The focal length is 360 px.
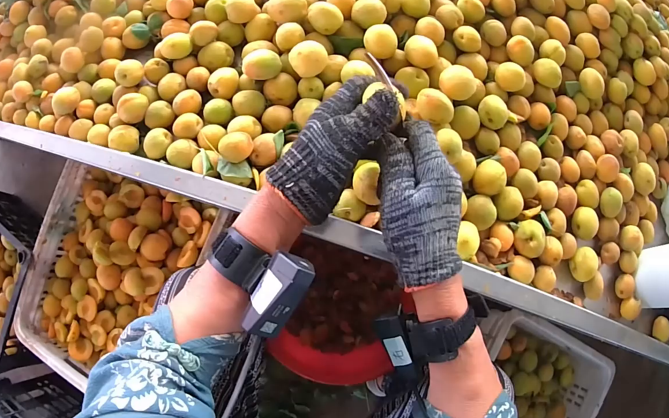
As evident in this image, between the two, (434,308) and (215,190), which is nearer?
(434,308)

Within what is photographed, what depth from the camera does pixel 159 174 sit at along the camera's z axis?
36.3 cm

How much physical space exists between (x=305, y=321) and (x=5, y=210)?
2.730ft

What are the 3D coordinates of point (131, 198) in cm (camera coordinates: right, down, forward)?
(-37.4, -2.4, 58.3)

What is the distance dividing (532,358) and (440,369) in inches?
20.11

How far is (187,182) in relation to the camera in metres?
0.365

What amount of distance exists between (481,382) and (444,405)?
0.040 metres

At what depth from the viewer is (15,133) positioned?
1.217 ft

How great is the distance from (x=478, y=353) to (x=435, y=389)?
0.053 metres

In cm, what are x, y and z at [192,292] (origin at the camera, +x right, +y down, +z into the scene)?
(-12.0, 7.2, 28.2)

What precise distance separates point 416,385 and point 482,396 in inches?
2.80

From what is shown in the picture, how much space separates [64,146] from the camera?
370 mm

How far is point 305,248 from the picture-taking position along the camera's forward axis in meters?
0.695

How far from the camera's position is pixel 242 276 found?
28.0 cm

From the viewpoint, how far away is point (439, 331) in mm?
267

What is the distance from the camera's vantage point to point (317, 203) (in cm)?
28.2

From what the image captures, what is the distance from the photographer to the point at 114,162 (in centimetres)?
36.7

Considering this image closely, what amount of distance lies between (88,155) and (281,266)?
0.314 m

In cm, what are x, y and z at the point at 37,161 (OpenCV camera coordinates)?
(-83.0, -15.7, 74.8)
